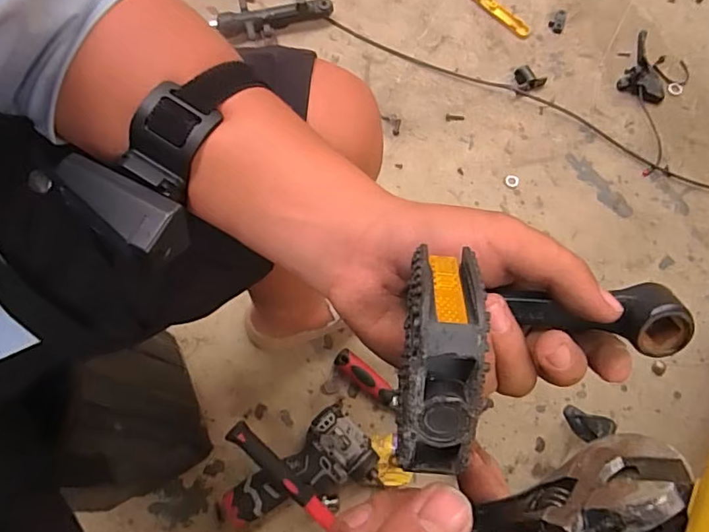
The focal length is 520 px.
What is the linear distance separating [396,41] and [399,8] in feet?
0.30

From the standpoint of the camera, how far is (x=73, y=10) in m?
0.27

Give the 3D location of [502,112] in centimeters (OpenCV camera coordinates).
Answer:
(28.7, -29.7, 96.8)

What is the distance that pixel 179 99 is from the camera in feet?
0.87

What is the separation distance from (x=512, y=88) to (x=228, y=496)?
33.45 inches

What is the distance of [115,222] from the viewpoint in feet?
0.85

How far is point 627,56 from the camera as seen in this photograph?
99.2 cm

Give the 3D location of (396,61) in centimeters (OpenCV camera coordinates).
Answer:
(8.6, -40.6, 100.1)

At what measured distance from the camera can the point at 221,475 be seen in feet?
2.66

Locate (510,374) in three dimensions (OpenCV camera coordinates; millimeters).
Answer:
(67, 46, 220)

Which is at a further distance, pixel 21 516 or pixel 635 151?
pixel 635 151

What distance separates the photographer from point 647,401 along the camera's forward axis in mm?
798

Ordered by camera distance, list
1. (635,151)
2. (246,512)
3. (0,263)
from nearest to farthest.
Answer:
(0,263) < (246,512) < (635,151)

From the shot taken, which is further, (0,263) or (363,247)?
(0,263)

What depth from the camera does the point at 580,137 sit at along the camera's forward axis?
0.94 metres

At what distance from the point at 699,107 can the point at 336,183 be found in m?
1.02

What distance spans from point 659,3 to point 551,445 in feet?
3.05

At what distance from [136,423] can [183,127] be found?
17.38 inches

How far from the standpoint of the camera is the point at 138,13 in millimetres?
284

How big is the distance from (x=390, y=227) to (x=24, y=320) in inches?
10.87

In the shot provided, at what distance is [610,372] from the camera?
0.722 feet

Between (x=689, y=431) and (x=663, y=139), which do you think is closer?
(x=689, y=431)

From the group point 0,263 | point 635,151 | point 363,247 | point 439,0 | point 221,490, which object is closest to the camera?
point 363,247
